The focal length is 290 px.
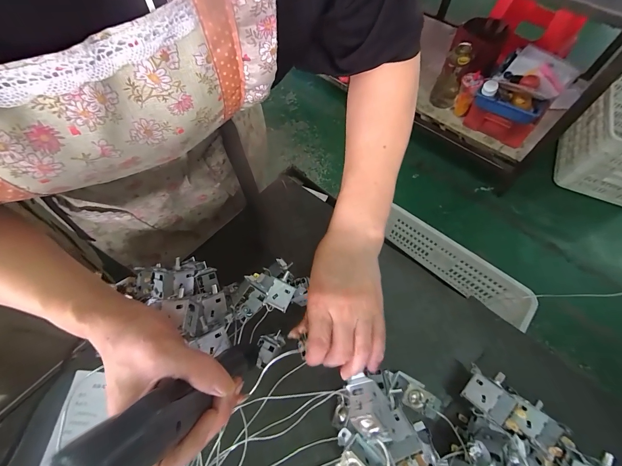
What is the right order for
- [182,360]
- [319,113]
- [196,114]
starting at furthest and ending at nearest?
[319,113] > [196,114] > [182,360]

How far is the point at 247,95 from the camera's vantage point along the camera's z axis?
0.27m

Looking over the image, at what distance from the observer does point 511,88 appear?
1097 millimetres

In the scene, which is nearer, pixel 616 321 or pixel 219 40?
pixel 219 40

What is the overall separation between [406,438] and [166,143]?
13.72 inches

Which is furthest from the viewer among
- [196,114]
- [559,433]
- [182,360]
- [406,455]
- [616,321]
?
[616,321]

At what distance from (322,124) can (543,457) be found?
1465mm

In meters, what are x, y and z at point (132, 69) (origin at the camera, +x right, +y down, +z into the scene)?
(-0.120, -0.110, 0.190)

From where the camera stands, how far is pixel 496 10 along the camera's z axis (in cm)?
117.2

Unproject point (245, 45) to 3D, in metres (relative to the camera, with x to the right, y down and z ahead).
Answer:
(-0.050, -0.144, 0.218)

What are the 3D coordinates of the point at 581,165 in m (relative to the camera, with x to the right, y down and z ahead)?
(1.073, -0.269, 1.151)

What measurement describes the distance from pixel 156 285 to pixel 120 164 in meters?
0.15

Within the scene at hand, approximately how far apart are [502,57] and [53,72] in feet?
5.32

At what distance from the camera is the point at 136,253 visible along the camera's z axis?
496 mm

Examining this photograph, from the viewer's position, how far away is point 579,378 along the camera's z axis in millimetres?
1005

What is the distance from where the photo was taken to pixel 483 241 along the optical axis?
4.217ft

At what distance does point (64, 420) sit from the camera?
34.0cm

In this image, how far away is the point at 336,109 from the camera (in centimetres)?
157.4

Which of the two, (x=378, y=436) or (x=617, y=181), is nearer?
(x=378, y=436)

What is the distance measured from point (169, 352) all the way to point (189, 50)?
209 millimetres

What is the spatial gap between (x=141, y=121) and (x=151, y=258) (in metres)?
0.36

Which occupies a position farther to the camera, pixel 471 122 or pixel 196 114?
pixel 471 122

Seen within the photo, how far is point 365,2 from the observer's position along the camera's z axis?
9.08 inches
